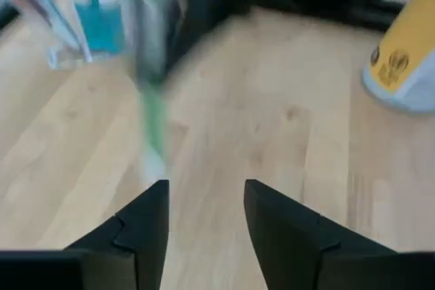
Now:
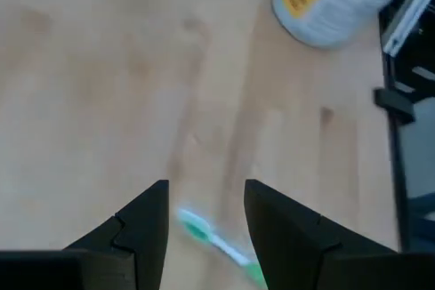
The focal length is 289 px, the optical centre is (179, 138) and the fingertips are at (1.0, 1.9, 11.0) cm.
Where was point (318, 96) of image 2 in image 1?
[430, 162]
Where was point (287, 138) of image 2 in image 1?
[403, 206]
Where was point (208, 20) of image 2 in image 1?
[307, 106]
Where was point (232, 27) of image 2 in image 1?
[329, 108]
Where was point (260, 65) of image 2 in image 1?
[361, 139]
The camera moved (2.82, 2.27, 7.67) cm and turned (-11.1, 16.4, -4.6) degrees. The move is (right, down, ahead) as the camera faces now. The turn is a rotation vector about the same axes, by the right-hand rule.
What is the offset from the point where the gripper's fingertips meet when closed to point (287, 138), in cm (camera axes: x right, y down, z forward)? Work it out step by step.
In image 1: (403, 206)
Lens distortion: small, but the shift is too small to rely on once the turn is undone
Estimated depth ≈ 28.3 cm
Right of the camera ≈ 10.7 cm
Down from the camera ≈ -0.1 cm
Offset = (right, down, depth) - fingertips = (10.7, -0.1, 28.3) - (1.0, 1.9, 11.0) = (9.7, -2.0, 17.3) cm
If I closed now, would that point be between the fingertips? no
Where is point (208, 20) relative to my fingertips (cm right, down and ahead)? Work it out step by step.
In image 1: (307, 106)
Lens distortion: small
With the camera's turn undone = (307, 106) rotated by (11.1, -16.4, 4.6) degrees = (224, 59)
Shift in y = 59 - 20 = 39 px
Pixels from centre = 59 - 138 = -79 px
Depth = (focal length * move down - pixels from centre * move ahead) / shift = (289 * 2.27 - (-79) * 7.67) / 39 = (656.03 - (-605.93)) / 39 = 1261.96 / 39 = 32.4 cm
Right of the camera = (x - centre x) * depth / focal length = (208 - 179) * 32.4 / 289 = 3.3 cm
Down from the camera = (y - centre y) * depth / focal length = (20 - 138) * 32.4 / 289 = -13.2 cm
Offset = (right, down, depth) - fingertips = (3.3, -13.2, 32.4) - (1.0, 1.9, 11.0) = (2.3, -15.1, 21.4) cm
If I closed now, would that point be between the fingertips? no
